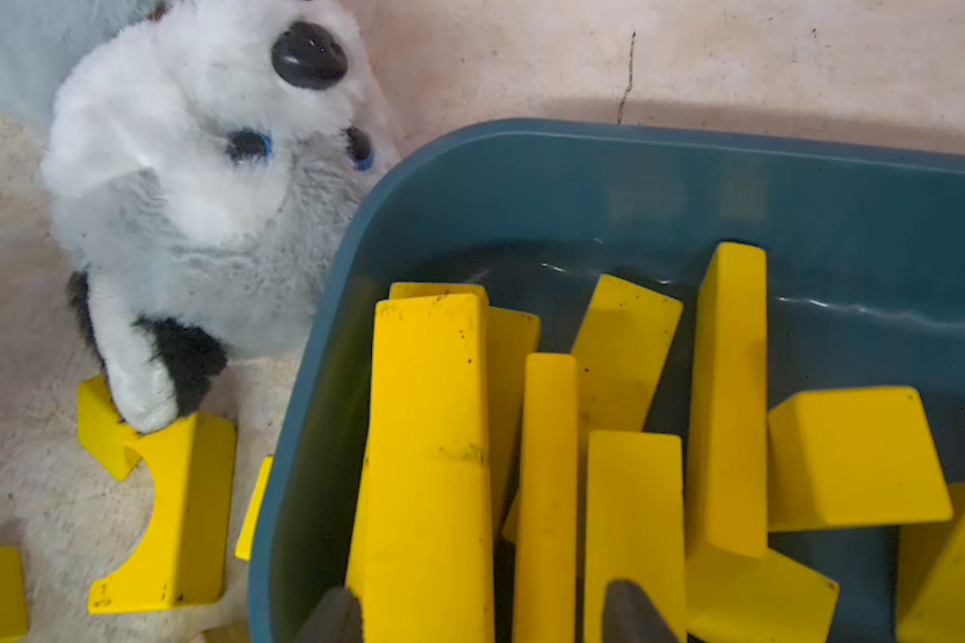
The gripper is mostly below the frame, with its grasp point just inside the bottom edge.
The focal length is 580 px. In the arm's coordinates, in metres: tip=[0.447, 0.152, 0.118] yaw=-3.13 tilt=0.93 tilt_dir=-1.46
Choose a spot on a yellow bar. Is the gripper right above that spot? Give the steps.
Yellow bar: at (547, 566)
Spot straight below the gripper: (503, 630)
Error right in the picture ~ 0.011 m
Error up in the picture ~ 0.014 m
Picture right, in the arm's axes = (cos(yaw), sin(yaw)) = (cos(-3.13), sin(-3.13)) = (-1.000, -0.012)
Picture up, in the arm's axes = (-sin(yaw), cos(yaw)) = (0.012, -1.000)
Move = error right * picture right + error up * picture up = 0.011 * (-1.000, -0.012) + 0.014 * (0.012, -1.000) = (-0.011, -0.014) m
Goal = tip + move = (0.447, 0.152) + (-0.011, -0.014) = (0.436, 0.138) m
Distance to move = sqrt((-0.011)**2 + (-0.014)**2) = 0.018 m
Lined up (within 0.02 m)? 0.018 < 0.02, so yes
